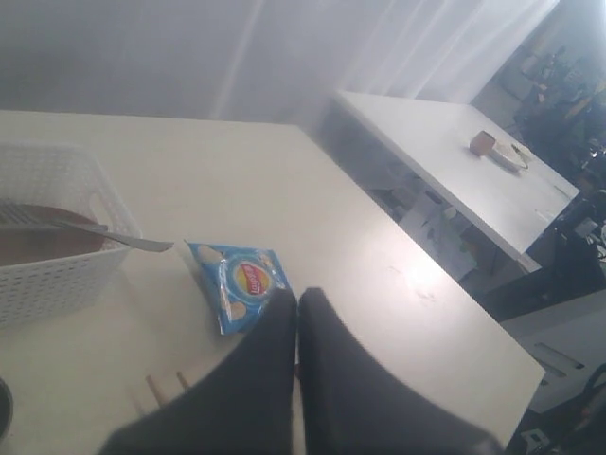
Q: Guess how far point (x=169, y=332) is from the lens. Give it in inches. Roughly is fine. Say it as you would aloud.
A: nineteen inches
Q: Guess how far point (x=534, y=164) is from the lens. Give it in inches. Roughly is fine. Say it as you would aloud.
A: eighty-nine inches
Q: Guess how far point (x=541, y=81) is from the lens. Give it in inches. Roughly is fine. Say it as you would aloud.
A: one hundred twelve inches
Q: Guess how far point (x=209, y=103) is from the lens. Give it in inches. Roughly is fine. Say it as you would aloud.
A: forty-six inches
Q: Guess how far point (x=333, y=332) is from the lens. Give it in inches. Roughly is fine. Say it as you would aloud.
A: four inches
Q: Guess how far point (x=587, y=216) is from the lens. Give it in inches. Roughly is fine. Say it as you would aloud.
A: sixty-three inches
